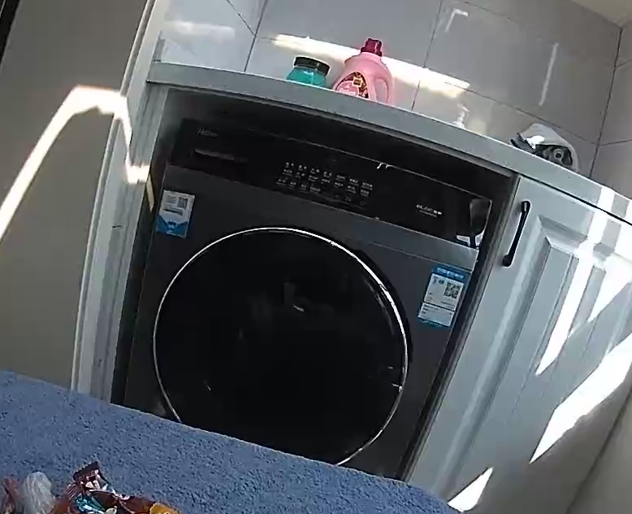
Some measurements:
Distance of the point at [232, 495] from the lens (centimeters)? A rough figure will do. about 42 centimeters
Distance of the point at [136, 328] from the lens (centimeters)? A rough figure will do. about 94 centimeters
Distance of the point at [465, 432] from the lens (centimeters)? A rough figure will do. about 93 centimeters
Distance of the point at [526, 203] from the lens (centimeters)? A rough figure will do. about 87 centimeters
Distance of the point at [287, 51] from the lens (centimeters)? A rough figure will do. about 149 centimeters
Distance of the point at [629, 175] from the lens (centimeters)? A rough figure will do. about 117 centimeters
